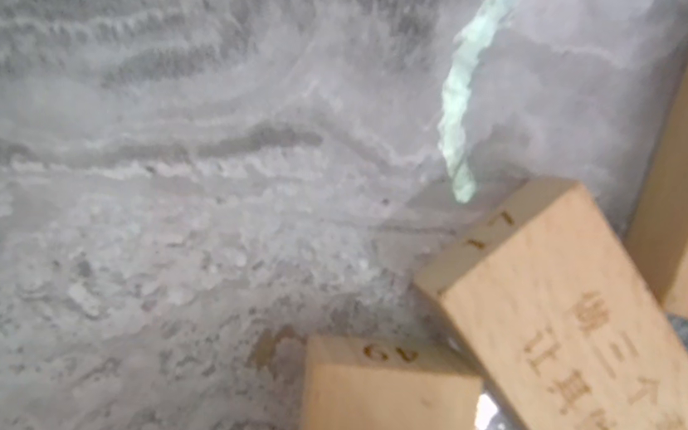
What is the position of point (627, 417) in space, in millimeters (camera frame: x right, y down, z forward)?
(41, 28, 82)

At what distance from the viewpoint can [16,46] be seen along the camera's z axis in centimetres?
8.0

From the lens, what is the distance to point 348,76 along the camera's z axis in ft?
0.29

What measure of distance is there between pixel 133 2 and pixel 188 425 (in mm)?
62

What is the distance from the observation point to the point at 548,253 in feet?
0.26

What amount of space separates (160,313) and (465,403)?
1.90 inches

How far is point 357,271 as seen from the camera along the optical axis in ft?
0.29

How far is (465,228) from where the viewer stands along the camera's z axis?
0.09 meters

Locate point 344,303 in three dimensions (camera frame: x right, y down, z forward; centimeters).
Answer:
(0.0, 1.4, 9.0)

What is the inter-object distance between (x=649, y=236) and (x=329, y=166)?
0.05 m

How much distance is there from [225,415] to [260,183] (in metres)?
0.04

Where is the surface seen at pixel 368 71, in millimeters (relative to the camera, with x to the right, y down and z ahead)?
(3, -20, 88)

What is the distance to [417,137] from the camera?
0.09 metres

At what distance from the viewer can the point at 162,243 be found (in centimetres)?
8.5

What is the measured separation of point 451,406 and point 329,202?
0.03 metres

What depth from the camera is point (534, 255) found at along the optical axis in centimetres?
7.8

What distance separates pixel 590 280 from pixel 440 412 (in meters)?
0.03

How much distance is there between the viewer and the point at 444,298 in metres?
0.08
